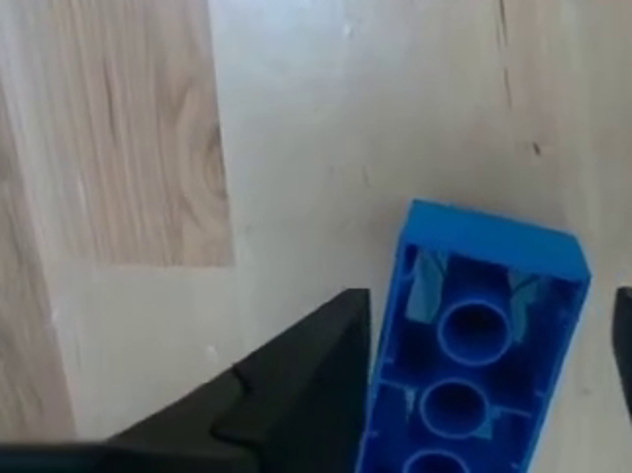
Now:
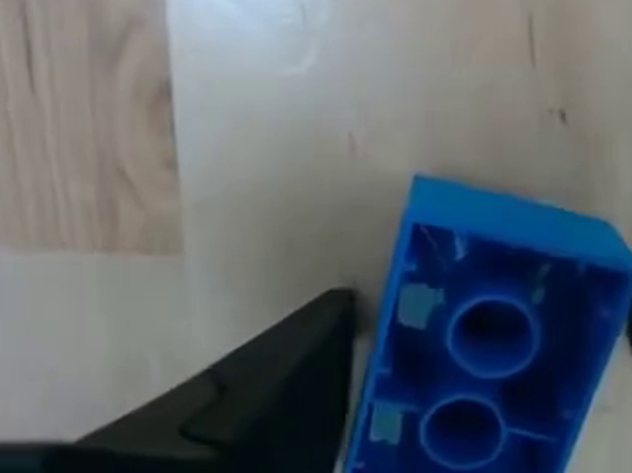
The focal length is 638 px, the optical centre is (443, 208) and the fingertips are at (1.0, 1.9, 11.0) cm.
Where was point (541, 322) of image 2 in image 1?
[514, 321]
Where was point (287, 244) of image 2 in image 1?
[315, 256]
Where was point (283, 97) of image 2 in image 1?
[308, 139]
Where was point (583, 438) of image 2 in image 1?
[553, 414]
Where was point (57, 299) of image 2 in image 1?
[137, 301]
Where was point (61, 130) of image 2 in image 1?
[137, 169]
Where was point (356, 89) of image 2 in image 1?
[365, 132]
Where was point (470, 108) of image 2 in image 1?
[459, 145]
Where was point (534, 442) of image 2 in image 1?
[516, 417]
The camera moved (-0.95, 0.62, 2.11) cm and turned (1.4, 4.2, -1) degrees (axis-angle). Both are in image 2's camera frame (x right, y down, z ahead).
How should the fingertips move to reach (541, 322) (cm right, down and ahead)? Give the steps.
Match in image 1: (514, 321)
Lens distortion: small
Corrected for the turn = (514, 321) rotated by (-1.4, -4.2, 1) degrees = (465, 337)
Shift in x = 465 − 541 = -76 px
Pixels from centre = 465 − 443 = 22 px
Depth = (focal length × move right − pixels from centre × move ahead) ÷ shift = (638 × (-0.95) − 22 × 2.11) ÷ (-76) = (-606.1 − 46.42) ÷ (-76) = -652.52 ÷ (-76) = 8.6 cm
Right of the camera = (x − centre x) × depth ÷ focal length = (541 − 443) × 8.6 ÷ 638 = 1.3 cm
Down from the camera = (y − centre y) × depth ÷ focal length = (322 − 208) × 8.6 ÷ 638 = 1.5 cm
Offset = (right, down, depth) − fingertips = (1.3, 1.5, 8.6) − (1.0, 1.9, 11.0) = (0.3, -0.4, -2.4) cm
Between the fingers? maybe
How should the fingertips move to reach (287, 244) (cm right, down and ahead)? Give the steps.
Match in image 1: (315, 256)
Lens distortion: small
Corrected for the turn = (315, 256) rotated by (-1.4, -4.2, 1) degrees = (264, 270)
Shift in y = 270 − 244 = 26 px
Pixels from centre = 270 − 208 = 62 px
Depth = (focal length × move down − pixels from centre × move ahead) ÷ shift = (638 × 0.62 − 62 × 2.11) ÷ 26 = (395.56 − 130.82) ÷ 26 = 264.74 ÷ 26 = 10.2 cm
Right of the camera = (x − centre x) × depth ÷ focal length = (287 − 443) × 10.2 ÷ 638 = -2.5 cm
Down from the camera = (y − centre y) × depth ÷ focal length = (244 − 208) × 10.2 ÷ 638 = 0.6 cm
Offset = (right, down, depth) − fingertips = (-2.5, 0.6, 10.2) − (1.0, 1.9, 11.0) = (-3.5, -1.3, -0.8) cm
Between the fingers? maybe
